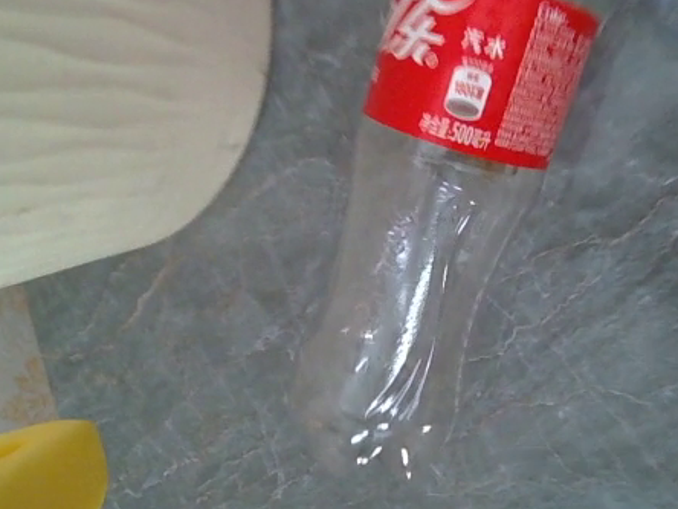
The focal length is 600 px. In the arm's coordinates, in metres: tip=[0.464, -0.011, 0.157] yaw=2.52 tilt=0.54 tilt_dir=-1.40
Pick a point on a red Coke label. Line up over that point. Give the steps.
Red Coke label: pixel (483, 55)
Where the gripper would land: (550, 290)
Error right in the image: about -0.007 m
Error up in the image: about 0.073 m
Image right, in the arm's axes = (cos(yaw), sin(yaw)) = (cos(2.52), sin(2.52)) = (-0.813, 0.582)
Image up, in the arm's axes = (-sin(yaw), cos(yaw)) = (-0.582, -0.813)
Move = error right * image right + error up * image up = -0.007 * (-0.813, 0.582) + 0.073 * (-0.582, -0.813) = (-0.037, -0.063) m
Goal = tip + move = (0.464, -0.011) + (-0.037, -0.063) = (0.427, -0.074) m
Distance to move = sqrt((-0.037)^2 + (-0.063)^2) = 0.073 m
Lined up to begin with (within 0.02 m)? 0.073 >= 0.02, so no
